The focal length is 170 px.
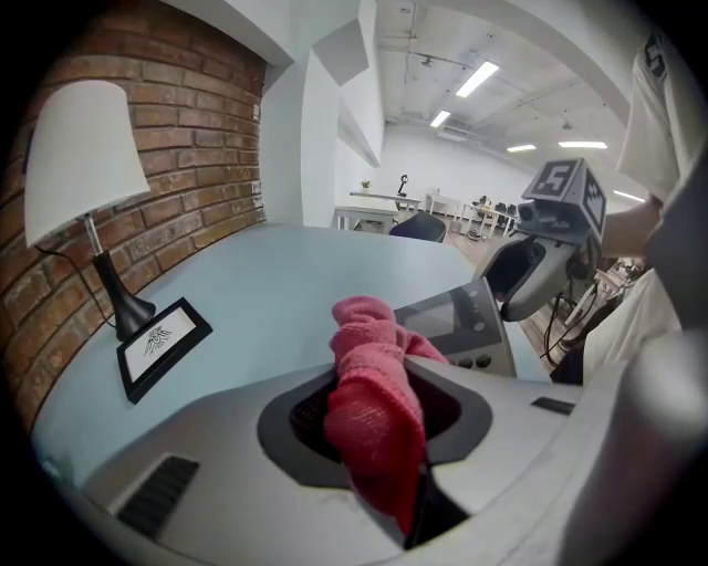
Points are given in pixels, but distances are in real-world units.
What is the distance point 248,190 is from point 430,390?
74.9cm

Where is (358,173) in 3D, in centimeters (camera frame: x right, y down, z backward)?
(-6.8, -170.7, -243.0)

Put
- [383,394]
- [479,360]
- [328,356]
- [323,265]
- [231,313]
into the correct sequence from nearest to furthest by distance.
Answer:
[383,394] → [479,360] → [328,356] → [231,313] → [323,265]

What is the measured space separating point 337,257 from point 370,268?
0.287ft

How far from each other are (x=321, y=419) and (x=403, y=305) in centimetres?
22.0

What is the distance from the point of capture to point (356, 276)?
0.332m

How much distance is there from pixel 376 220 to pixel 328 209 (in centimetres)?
30.7

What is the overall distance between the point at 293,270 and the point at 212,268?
200 millimetres

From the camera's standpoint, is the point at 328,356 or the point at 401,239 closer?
the point at 328,356

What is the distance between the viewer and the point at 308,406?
0.198 ft

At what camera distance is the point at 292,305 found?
0.244 meters

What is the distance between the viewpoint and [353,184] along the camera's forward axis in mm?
2221

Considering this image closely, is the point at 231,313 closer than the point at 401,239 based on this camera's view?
Yes

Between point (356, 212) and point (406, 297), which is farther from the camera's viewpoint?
point (356, 212)

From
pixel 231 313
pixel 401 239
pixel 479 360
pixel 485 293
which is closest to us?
pixel 479 360

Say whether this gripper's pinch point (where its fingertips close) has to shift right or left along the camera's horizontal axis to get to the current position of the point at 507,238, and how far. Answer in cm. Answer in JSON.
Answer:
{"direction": "right", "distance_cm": 17.6}

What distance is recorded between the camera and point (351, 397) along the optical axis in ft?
0.204

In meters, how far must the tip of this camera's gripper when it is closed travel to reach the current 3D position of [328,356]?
0.093

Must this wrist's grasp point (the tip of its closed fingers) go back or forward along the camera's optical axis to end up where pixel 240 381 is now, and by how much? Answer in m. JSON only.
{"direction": "forward", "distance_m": 0.026}

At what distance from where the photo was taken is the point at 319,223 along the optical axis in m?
0.805

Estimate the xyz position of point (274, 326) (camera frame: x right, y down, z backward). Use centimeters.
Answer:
(-11.9, 6.5, -20.6)

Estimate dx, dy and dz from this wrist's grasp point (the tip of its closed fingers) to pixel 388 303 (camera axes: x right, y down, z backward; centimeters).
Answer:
(3.4, -1.2, -16.1)

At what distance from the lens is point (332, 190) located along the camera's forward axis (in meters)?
0.886

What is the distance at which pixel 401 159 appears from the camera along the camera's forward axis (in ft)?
14.626

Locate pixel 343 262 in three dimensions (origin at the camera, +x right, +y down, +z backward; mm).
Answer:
(-45, -37, -376)

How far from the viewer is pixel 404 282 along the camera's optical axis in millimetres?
330

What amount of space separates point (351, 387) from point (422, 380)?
3.4 centimetres
